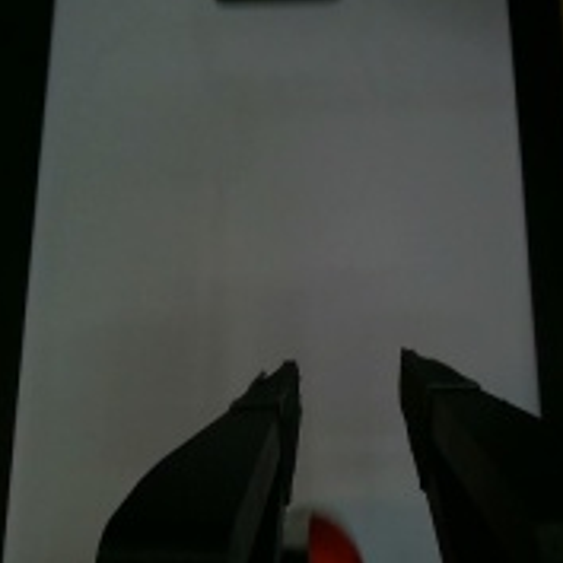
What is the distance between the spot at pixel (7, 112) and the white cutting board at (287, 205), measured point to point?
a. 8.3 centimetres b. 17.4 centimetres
b
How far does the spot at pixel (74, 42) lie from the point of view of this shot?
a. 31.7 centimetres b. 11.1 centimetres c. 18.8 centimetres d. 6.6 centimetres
a
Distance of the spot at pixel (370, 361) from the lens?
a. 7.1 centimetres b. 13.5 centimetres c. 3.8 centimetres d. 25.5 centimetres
d
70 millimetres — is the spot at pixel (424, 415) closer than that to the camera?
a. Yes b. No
b
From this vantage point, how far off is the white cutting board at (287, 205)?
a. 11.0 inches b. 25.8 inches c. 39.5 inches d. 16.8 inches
a
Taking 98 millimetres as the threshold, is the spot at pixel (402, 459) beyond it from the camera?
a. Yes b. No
a
